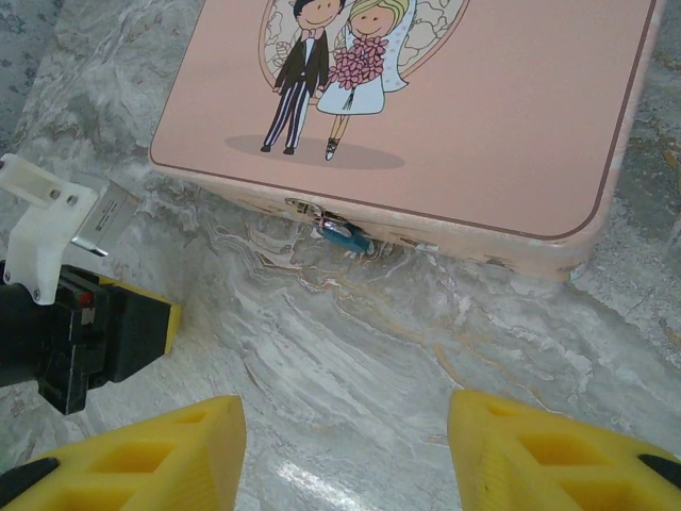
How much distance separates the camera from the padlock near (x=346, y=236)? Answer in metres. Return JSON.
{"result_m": 0.22}
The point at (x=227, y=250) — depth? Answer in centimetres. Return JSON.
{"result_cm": 32}
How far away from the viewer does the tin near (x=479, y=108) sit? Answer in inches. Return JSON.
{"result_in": 6}
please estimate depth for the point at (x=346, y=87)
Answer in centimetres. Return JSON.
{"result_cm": 19}
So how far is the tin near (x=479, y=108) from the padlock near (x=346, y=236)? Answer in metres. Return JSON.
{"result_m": 0.09}
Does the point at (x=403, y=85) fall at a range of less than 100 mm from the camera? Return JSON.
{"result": false}
